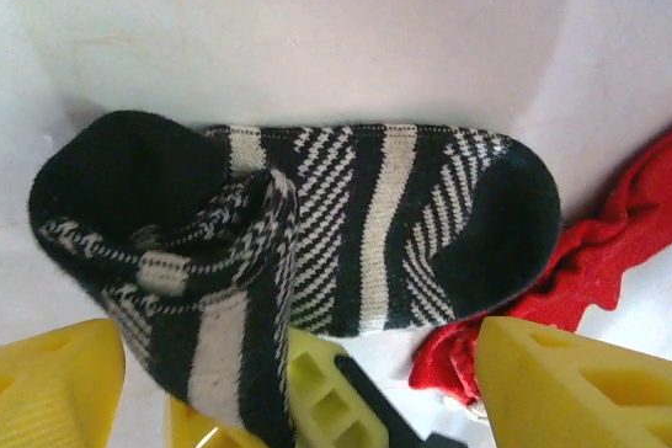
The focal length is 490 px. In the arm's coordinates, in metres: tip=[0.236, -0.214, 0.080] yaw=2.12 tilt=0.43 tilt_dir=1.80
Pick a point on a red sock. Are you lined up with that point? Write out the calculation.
Red sock: pixel (600, 262)
Spot straight below the gripper: (268, 285)
Error right in the image ≈ 0.163 m
Error up in the image ≈ -0.079 m (measured parallel to the ground, though from here the point appears above the landing spot)
Image right, in the arm's axes = (cos(yaw), sin(yaw)) = (cos(2.12), sin(2.12)) = (-0.522, 0.853)
Image up, in the arm's axes = (-sin(yaw), cos(yaw)) = (-0.853, -0.522)
Move = error right × image right + error up × image up = 0.163 × (-0.522, 0.853) + (-0.079) × (-0.853, -0.522) = (-0.018, 0.180) m
New position = tip + move = (0.236, -0.214) + (-0.018, 0.180) = (0.218, -0.034) m
Distance to move = √((-0.018)² + 0.180²) = 0.181 m
Lined up (within 0.02 m)? 0.181 ≥ 0.02, so no
